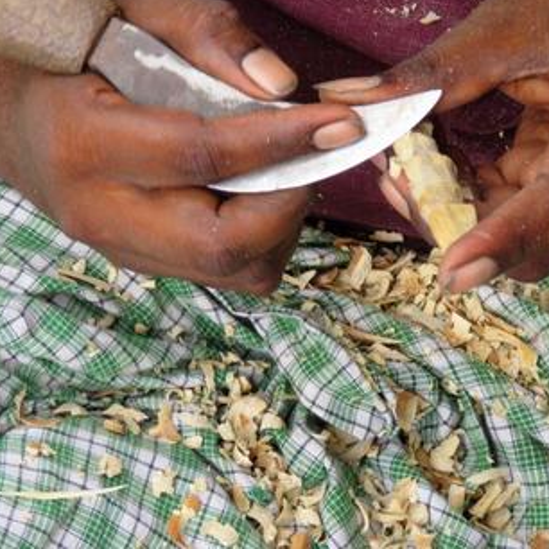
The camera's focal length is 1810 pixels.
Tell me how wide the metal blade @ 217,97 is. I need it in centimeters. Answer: Approximately 3.0 centimeters.
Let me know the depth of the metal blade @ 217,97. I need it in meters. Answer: I'd say 0.550 meters.
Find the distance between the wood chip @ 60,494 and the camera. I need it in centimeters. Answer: Around 64.0 centimeters.
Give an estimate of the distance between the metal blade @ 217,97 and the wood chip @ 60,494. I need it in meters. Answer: Estimated: 0.172 meters.
